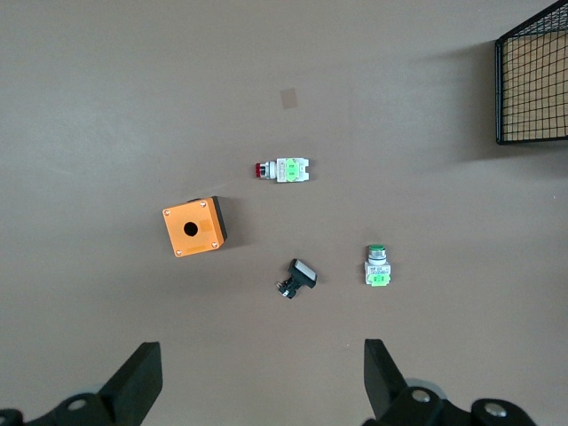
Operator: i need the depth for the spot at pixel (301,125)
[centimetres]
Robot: It's roughly 54.6 centimetres from the lens.
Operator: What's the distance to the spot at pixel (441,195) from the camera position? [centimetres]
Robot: Looks like 55.6 centimetres.
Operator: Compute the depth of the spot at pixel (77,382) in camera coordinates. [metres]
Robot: 0.642 metres.
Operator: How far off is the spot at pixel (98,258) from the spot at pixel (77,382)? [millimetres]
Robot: 252 millimetres
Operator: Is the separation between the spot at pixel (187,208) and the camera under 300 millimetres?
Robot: no
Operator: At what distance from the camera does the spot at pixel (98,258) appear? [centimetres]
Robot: Roughly 59.8 centimetres from the viewpoint.
